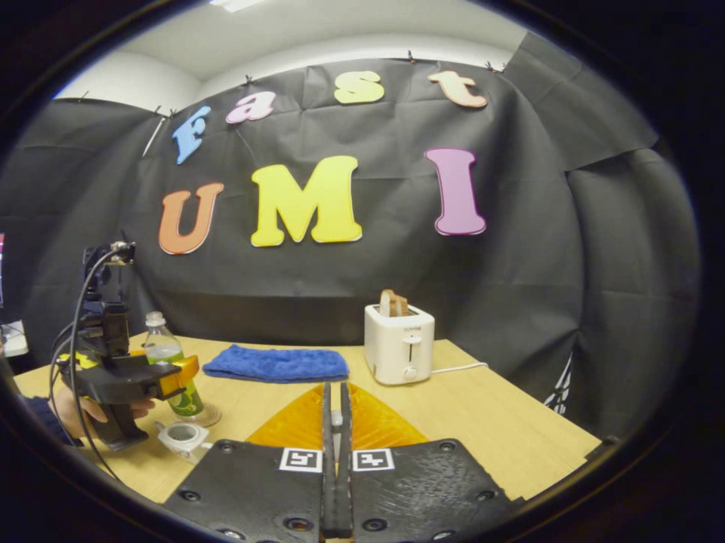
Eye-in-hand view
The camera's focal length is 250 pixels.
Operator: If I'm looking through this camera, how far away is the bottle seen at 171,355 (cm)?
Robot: 24.5 centimeters
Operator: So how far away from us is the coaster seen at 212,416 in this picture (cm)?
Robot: 29.8 centimeters
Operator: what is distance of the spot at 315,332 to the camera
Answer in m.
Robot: 0.719 meters
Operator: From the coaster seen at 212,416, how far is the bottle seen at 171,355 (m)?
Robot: 0.170 meters
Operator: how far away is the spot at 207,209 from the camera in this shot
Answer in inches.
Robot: 30.3 inches
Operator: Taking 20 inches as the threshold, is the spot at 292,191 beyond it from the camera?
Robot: yes
